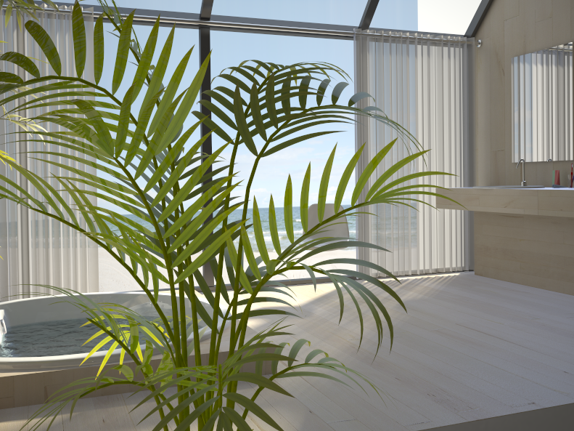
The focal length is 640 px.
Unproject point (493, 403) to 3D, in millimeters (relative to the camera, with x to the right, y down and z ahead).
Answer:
(789, 719, 2494)

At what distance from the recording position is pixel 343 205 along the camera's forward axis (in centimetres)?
1580

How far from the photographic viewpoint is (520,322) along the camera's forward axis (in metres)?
3.85

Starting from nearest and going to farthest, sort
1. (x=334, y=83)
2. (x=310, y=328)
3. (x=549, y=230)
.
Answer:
(x=310, y=328), (x=549, y=230), (x=334, y=83)

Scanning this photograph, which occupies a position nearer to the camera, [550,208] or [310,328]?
[310,328]

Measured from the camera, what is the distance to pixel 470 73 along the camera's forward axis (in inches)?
224

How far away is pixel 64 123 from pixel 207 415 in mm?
707

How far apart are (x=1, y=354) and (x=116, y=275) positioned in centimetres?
1190

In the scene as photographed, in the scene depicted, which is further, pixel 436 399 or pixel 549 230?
pixel 549 230

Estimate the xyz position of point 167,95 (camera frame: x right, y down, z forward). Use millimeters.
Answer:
(-201, -203, 1079)

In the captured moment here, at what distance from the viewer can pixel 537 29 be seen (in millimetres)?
5052

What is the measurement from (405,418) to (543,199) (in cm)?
253

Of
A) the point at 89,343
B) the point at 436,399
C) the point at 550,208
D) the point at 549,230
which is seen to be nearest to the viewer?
the point at 436,399

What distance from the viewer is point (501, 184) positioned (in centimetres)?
553

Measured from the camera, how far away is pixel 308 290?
503cm

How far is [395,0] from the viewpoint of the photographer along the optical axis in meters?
15.6

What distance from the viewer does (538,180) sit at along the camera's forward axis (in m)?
5.12

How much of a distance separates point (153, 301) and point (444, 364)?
2.12 metres

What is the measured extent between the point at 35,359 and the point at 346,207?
13.5 metres

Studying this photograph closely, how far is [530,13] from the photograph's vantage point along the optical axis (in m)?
5.12

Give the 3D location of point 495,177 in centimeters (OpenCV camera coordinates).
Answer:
(181, -33, 560)

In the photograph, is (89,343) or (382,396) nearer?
(382,396)

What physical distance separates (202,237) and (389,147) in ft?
1.20
